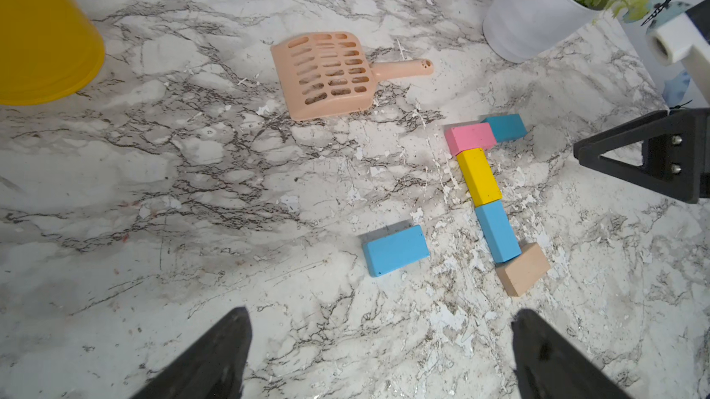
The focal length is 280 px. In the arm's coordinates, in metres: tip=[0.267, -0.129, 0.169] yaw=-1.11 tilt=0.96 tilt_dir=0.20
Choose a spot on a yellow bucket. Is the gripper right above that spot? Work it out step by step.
Yellow bucket: at (44, 28)
Where the gripper would land: (311, 309)
Error right in the picture: about -0.199 m
Error up in the picture: about 0.160 m
Picture right, in the arm's axes = (cos(yaw), sin(yaw)) = (cos(-1.11), sin(-1.11)) = (0.445, -0.896)
Picture up, in the arm's axes = (-sin(yaw), cos(yaw)) = (0.896, 0.445)
Move = error right * picture right + error up * picture up = -0.199 * (0.445, -0.896) + 0.160 * (0.896, 0.445) = (0.055, 0.250) m
New position = tip + move = (0.267, -0.129) + (0.055, 0.250) = (0.322, 0.121) m
Distance to move = sqrt(0.055^2 + 0.250^2) = 0.256 m
Lined up (within 0.02 m)? 0.256 >= 0.02, so no
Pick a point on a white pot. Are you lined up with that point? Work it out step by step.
White pot: at (532, 17)
Where the gripper would land: (311, 309)
Error right in the picture: about 0.240 m
Error up in the picture: about 0.319 m
Picture right, in the arm's axes = (cos(yaw), sin(yaw)) = (cos(-1.11), sin(-1.11)) = (0.445, -0.896)
Picture up, in the arm's axes = (-sin(yaw), cos(yaw)) = (0.896, 0.445)
Move = error right * picture right + error up * picture up = 0.240 * (0.445, -0.896) + 0.319 * (0.896, 0.445) = (0.393, -0.073) m
New position = tip + move = (0.267, -0.129) + (0.393, -0.073) = (0.660, -0.202) m
Distance to move = sqrt(0.393^2 + (-0.073)^2) = 0.400 m
Lined up (within 0.02 m)? 0.400 >= 0.02, so no
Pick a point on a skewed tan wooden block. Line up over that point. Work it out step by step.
Skewed tan wooden block: at (526, 268)
Where the gripper would land: (311, 309)
Error right in the picture: about 0.217 m
Error up in the picture: about 0.035 m
Picture right, in the arm's axes = (cos(yaw), sin(yaw)) = (cos(-1.11), sin(-1.11)) = (0.445, -0.896)
Picture up, in the arm's axes = (-sin(yaw), cos(yaw)) = (0.896, 0.445)
Move = error right * picture right + error up * picture up = 0.217 * (0.445, -0.896) + 0.035 * (0.896, 0.445) = (0.128, -0.179) m
New position = tip + move = (0.267, -0.129) + (0.128, -0.179) = (0.395, -0.308) m
Distance to move = sqrt(0.128^2 + (-0.179)^2) = 0.220 m
Lined up to begin with (within 0.02 m)? 0.220 >= 0.02, so no
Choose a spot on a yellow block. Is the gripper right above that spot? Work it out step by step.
Yellow block: at (473, 161)
Where the gripper would land: (311, 309)
Error right in the picture: about 0.164 m
Error up in the picture: about 0.141 m
Picture right, in the arm's axes = (cos(yaw), sin(yaw)) = (cos(-1.11), sin(-1.11)) = (0.445, -0.896)
Picture up, in the arm's axes = (-sin(yaw), cos(yaw)) = (0.896, 0.445)
Move = error right * picture right + error up * picture up = 0.164 * (0.445, -0.896) + 0.141 * (0.896, 0.445) = (0.199, -0.084) m
New position = tip + move = (0.267, -0.129) + (0.199, -0.084) = (0.466, -0.213) m
Distance to move = sqrt(0.199^2 + (-0.084)^2) = 0.216 m
Lined up (within 0.02 m)? 0.216 >= 0.02, so no
